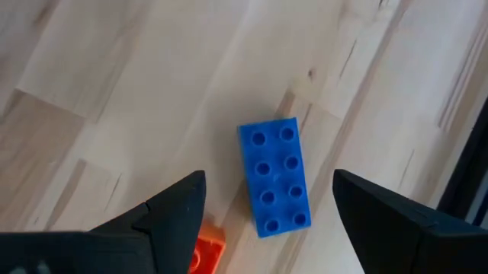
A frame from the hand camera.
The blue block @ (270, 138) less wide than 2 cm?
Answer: no
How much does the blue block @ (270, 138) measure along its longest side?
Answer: 6.3 cm
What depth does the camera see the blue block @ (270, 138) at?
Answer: 13.9 cm
